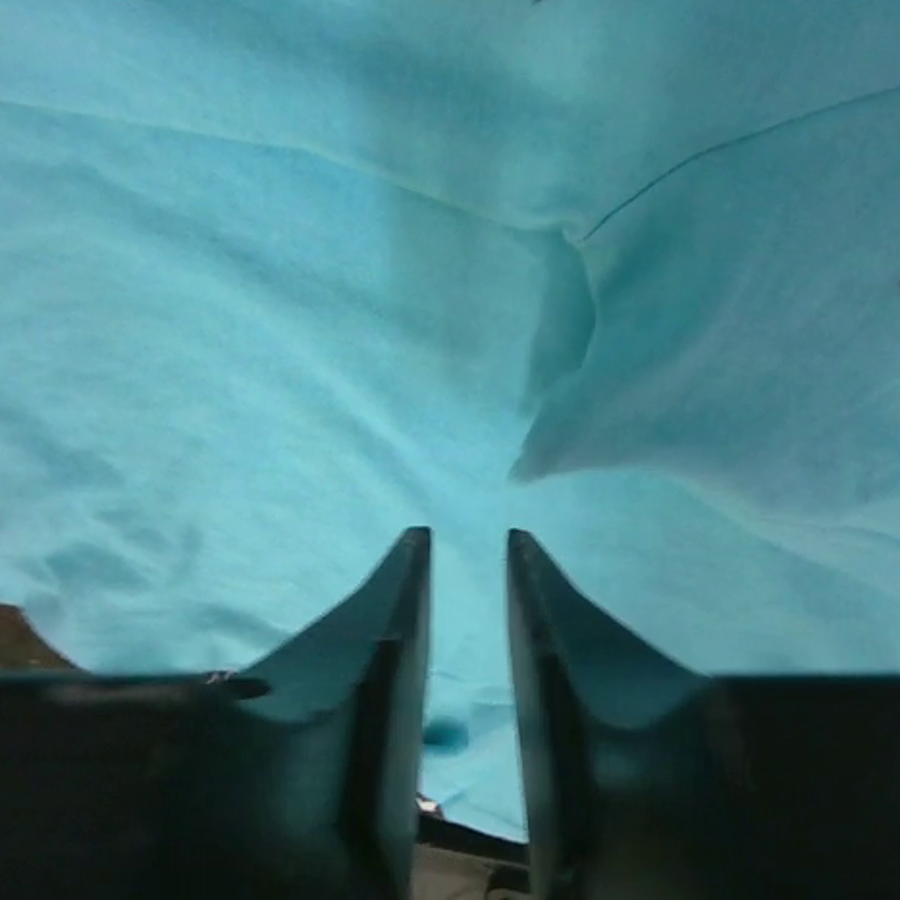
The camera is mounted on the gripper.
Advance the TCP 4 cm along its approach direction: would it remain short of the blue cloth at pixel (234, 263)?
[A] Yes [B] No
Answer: A
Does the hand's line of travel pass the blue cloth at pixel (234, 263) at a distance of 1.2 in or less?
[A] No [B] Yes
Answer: A
